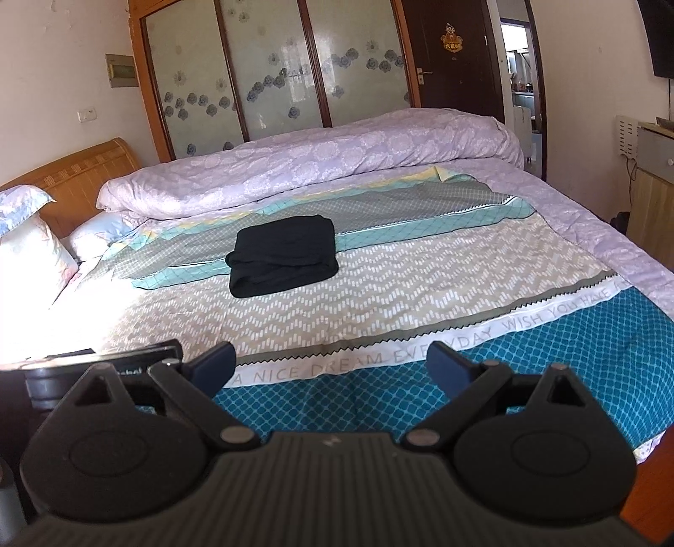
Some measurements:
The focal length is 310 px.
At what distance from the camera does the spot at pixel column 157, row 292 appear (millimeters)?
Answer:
665 mm
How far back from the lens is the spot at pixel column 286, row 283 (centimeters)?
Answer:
57.2 cm
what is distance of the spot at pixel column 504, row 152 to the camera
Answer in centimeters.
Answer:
104.4 cm
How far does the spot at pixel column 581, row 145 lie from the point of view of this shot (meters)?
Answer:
1.340 m
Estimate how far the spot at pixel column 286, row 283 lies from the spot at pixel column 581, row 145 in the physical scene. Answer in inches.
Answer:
76.9 in
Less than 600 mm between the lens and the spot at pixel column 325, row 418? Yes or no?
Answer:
yes
